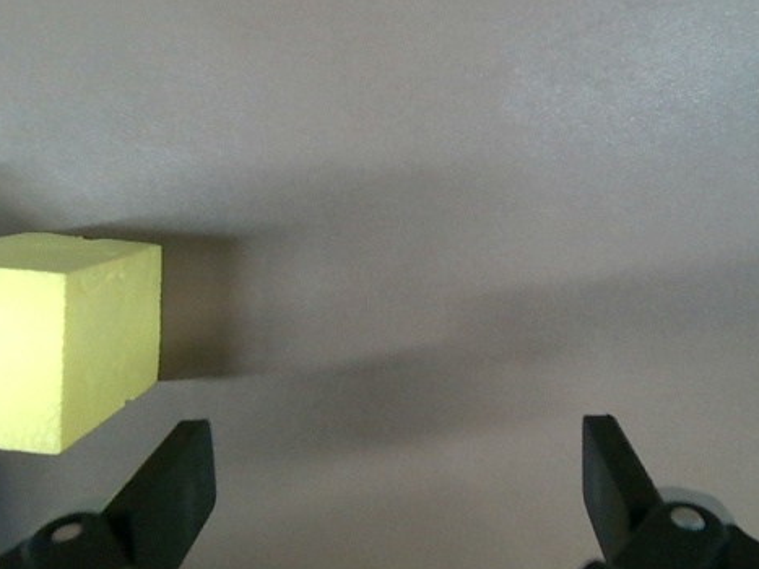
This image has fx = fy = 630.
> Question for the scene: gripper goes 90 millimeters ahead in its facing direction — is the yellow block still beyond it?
no
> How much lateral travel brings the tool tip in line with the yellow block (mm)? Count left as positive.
+117
